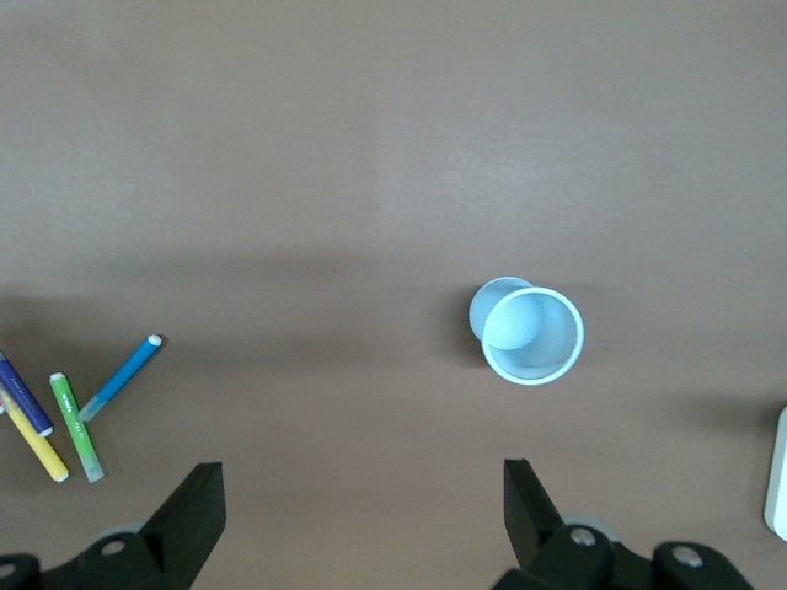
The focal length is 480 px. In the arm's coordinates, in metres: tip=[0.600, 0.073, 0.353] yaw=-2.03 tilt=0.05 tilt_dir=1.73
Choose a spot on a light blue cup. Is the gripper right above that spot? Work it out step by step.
Light blue cup: at (529, 328)
Going straight down, the gripper lands at: (397, 303)
Offset right in the picture ~ 0.143 m
Offset up in the picture ~ -0.029 m
Picture right, in the arm's axes = (cos(yaw), sin(yaw)) = (cos(-2.03), sin(-2.03)) = (-0.443, -0.896)
Picture up, in the arm's axes = (-sin(yaw), cos(yaw)) = (0.896, -0.443)
Move = offset right * picture right + offset up * picture up = 0.143 * (-0.443, -0.896) + (-0.029) * (0.896, -0.443) = (-0.089, -0.115) m
Target = tip + move = (0.600, 0.073) + (-0.089, -0.115) = (0.511, -0.042) m
Distance to move = sqrt((-0.089)**2 + (-0.115)**2) = 0.145 m
Lined up (within 0.02 m)? 0.145 >= 0.02, so no
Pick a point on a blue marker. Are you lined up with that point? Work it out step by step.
Blue marker: at (151, 344)
Going straight down, the gripper lands at: (397, 303)
Offset right in the picture ~ -0.270 m
Offset up in the picture ~ -0.041 m
Picture right, in the arm's axes = (cos(yaw), sin(yaw)) = (cos(-2.03), sin(-2.03)) = (-0.443, -0.896)
Picture up, in the arm's axes = (-sin(yaw), cos(yaw)) = (0.896, -0.443)
Move = offset right * picture right + offset up * picture up = -0.270 * (-0.443, -0.896) + (-0.041) * (0.896, -0.443) = (0.083, 0.260) m
Target = tip + move = (0.600, 0.073) + (0.083, 0.260) = (0.683, 0.333) m
Distance to move = sqrt(0.083**2 + 0.260**2) = 0.273 m
Lined up (within 0.02 m)? 0.273 >= 0.02, so no
